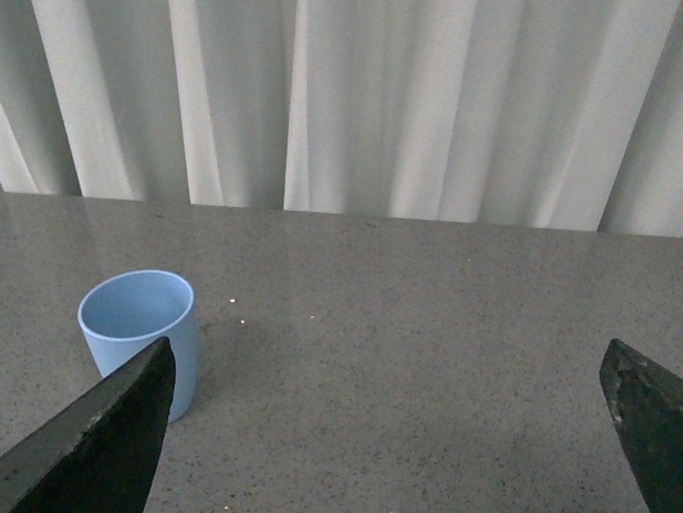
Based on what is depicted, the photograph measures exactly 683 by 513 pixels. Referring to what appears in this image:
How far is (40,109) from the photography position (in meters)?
0.67

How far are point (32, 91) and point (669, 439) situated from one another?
0.77m

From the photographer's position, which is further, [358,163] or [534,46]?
[358,163]

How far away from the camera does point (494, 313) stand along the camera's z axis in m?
0.52

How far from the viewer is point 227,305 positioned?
0.52m

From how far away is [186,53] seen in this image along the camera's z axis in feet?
1.88

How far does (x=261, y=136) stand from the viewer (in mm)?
673

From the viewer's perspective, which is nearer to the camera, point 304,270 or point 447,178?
point 304,270

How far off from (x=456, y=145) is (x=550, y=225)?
0.17 m

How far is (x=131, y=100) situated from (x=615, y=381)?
2.203 feet

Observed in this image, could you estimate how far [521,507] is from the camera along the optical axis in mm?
345

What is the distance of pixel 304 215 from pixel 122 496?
620 millimetres

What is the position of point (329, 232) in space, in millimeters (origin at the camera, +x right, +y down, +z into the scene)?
(-16, -31, 657)

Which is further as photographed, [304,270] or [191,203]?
[191,203]

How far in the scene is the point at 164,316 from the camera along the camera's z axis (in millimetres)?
407

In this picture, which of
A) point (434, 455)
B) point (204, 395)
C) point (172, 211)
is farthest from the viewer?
point (172, 211)

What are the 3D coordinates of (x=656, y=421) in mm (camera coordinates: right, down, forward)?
(52, 27, 85)

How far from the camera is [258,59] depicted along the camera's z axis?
61.2 cm

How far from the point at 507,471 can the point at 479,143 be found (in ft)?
1.27

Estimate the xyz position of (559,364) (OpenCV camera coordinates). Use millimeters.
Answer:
(195, 97, 461)

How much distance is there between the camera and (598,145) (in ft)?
1.99

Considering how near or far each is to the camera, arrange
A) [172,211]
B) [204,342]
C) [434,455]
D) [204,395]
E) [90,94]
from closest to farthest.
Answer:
[434,455]
[204,395]
[204,342]
[90,94]
[172,211]

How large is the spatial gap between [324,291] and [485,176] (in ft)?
0.88
